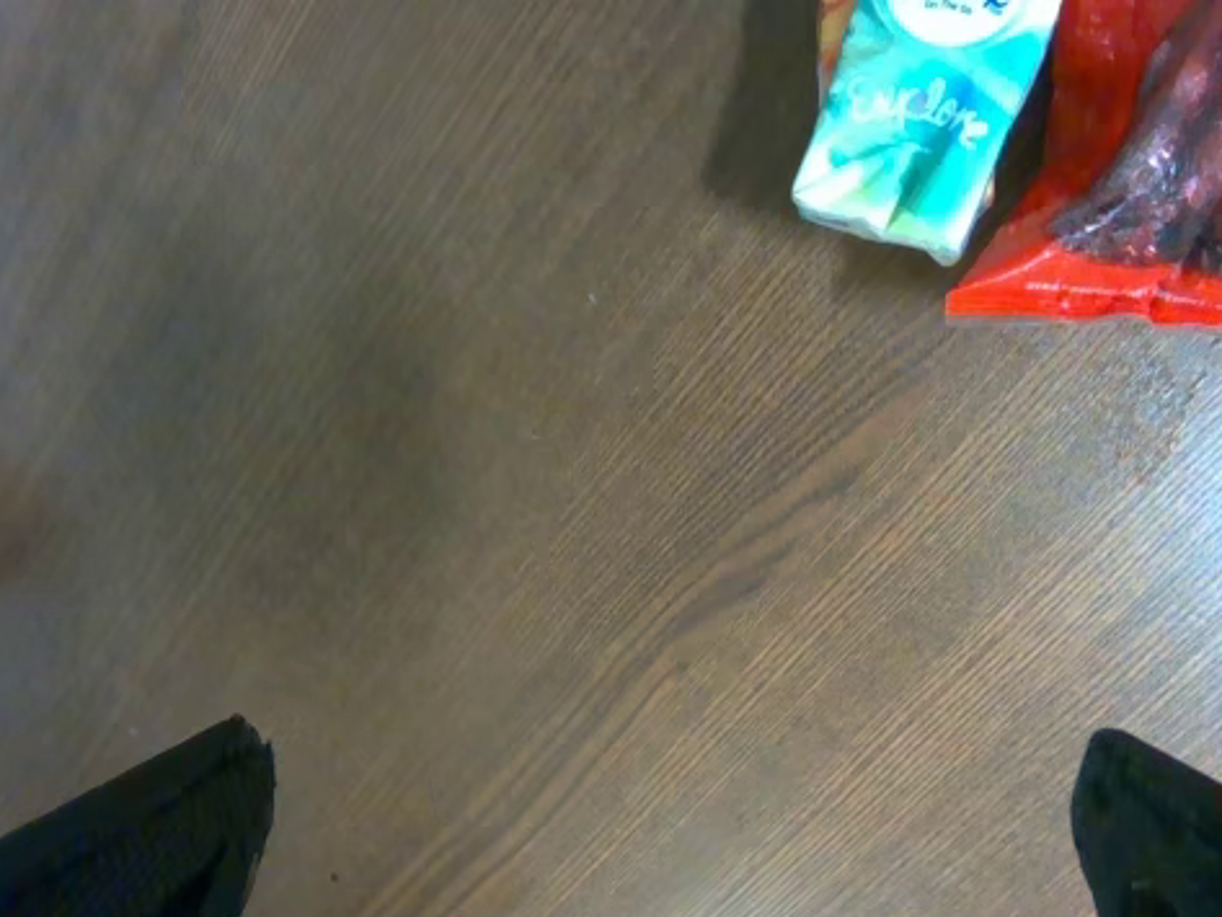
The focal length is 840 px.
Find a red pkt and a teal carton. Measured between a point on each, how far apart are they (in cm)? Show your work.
Red pkt: at (1150, 233), depth ≈ 22.2 cm
Teal carton: at (944, 55), depth ≈ 23.2 cm
Gap across the image ≈ 7.4 cm
Depth gap = 23.2 - 22.2 = 1.0 cm
Total distance = √(gap across the image² + depth gap²) = √(7.4² + 1.0²) = 7.5 cm
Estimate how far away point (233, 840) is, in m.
0.088
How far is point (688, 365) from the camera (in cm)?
30.8
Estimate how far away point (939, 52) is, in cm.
23.2
